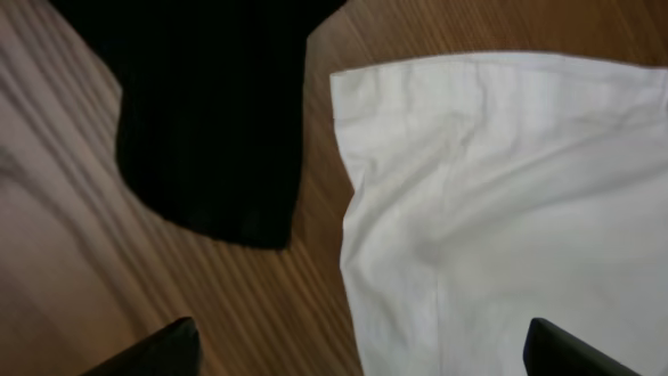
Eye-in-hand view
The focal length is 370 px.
Relative to the white hem @ (481, 71), does the gripper go toward or away from it when sliding slightly right in the camera's view?
toward
Assuming grippers parked at each side edge of the image and the closer one picks things up, will the left gripper pick up the black cloth @ (205, 114)?
yes
